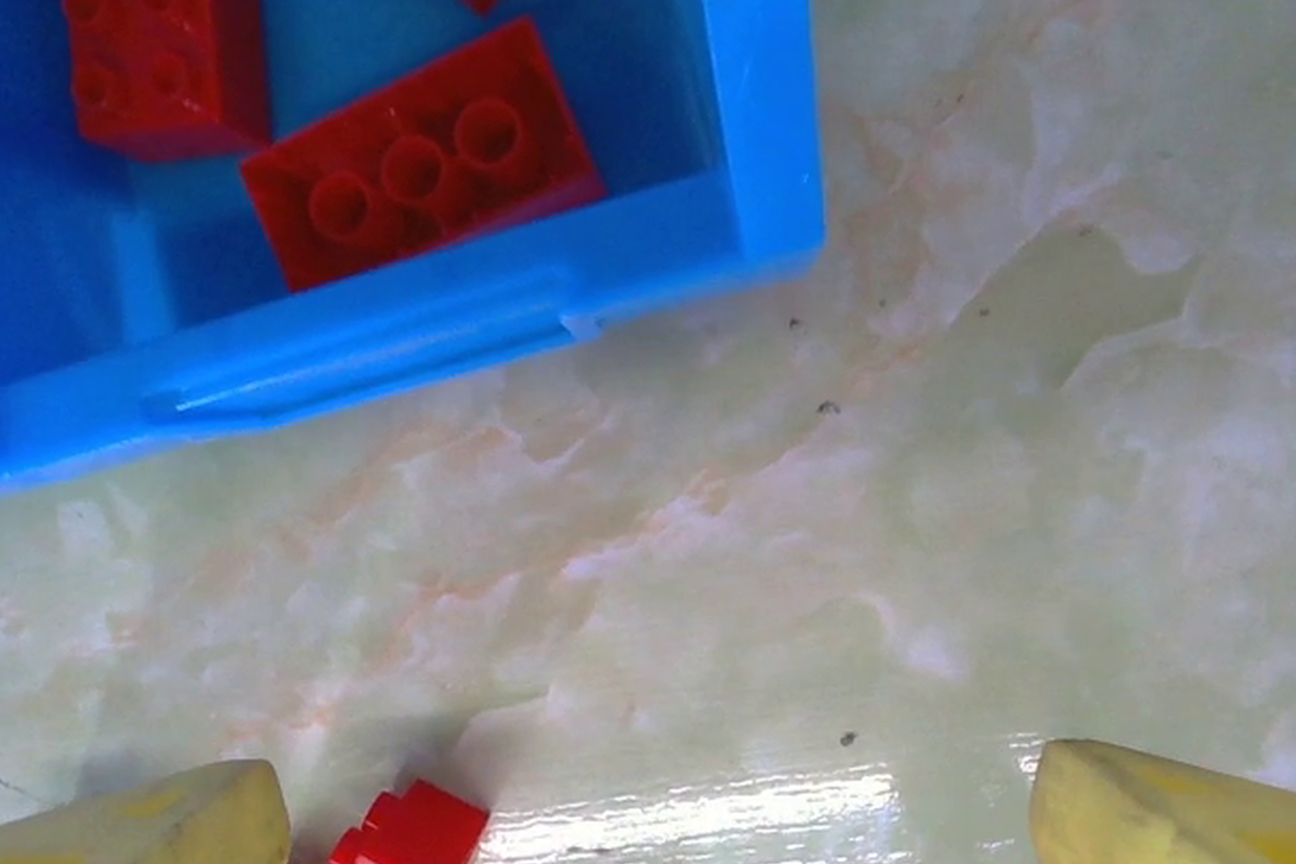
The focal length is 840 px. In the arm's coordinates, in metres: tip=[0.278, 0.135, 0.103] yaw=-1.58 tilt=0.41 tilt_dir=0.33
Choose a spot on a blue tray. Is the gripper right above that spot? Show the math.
Blue tray: pixel (125, 315)
Going straight down, the gripper lands at: (714, 613)
Offset right in the image ≈ -0.123 m
Offset up in the image ≈ 0.067 m
Image right, in the arm's axes = (cos(yaw), sin(yaw)) = (cos(-1.58), sin(-1.58)) = (-0.009, -1.000)
Image up, in the arm's axes = (-sin(yaw), cos(yaw)) = (1.000, -0.009)
Move = offset right * image right + offset up * image up = -0.123 * (-0.009, -1.000) + 0.067 * (1.000, -0.009) = (0.068, 0.122) m
Target = tip + move = (0.278, 0.135) + (0.068, 0.122) = (0.346, 0.257) m
Length of the move = sqrt(0.068^2 + 0.122^2) = 0.140 m
Lined up (within 0.02 m)? 0.140 >= 0.02, so no
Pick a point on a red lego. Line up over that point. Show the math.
Red lego: pixel (471, 148)
Going straight down, the gripper lands at: (714, 613)
Offset right in the image ≈ -0.042 m
Offset up in the image ≈ 0.094 m
Image right, in the arm's axes = (cos(yaw), sin(yaw)) = (cos(-1.58), sin(-1.58)) = (-0.009, -1.000)
Image up, in the arm's axes = (-sin(yaw), cos(yaw)) = (1.000, -0.009)
Move = offset right * image right + offset up * image up = -0.042 * (-0.009, -1.000) + 0.094 * (1.000, -0.009) = (0.094, 0.041) m
Target = tip + move = (0.278, 0.135) + (0.094, 0.041) = (0.372, 0.176) m
Length of the move = sqrt(0.094^2 + 0.041^2) = 0.103 m
Already lined up (within 0.02 m)? 0.103 >= 0.02, so no
